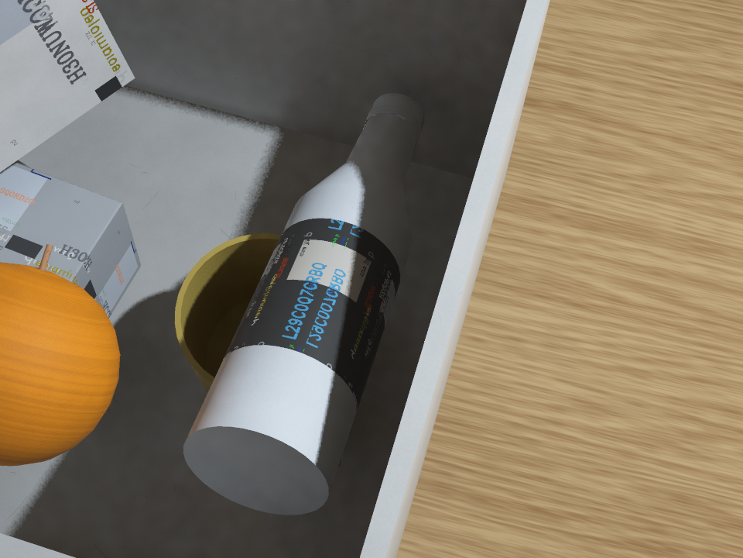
> i need the depth for the bottle at [312, 329]
0.40 m
> Check whether the distance from the camera to the spot at [341, 352] exceeds 0.25 m. Write 1 for yes and 0 for no.
1
> Estimate how far from the lens the spot at [691, 203] is.
0.60 m
> How far into the scene is the spot at [220, 416], counting from the camera?
0.37 m
> I need to know: is the spot at [103, 138] over 0.37 m from the camera? Write 1 for yes and 0 for no.
1
> Measure the spot at [341, 352] to the spot at [103, 138], straight line.
0.30 m
> Tell me how far into the scene the spot at [294, 215] sits, measured from the camera.
0.46 m
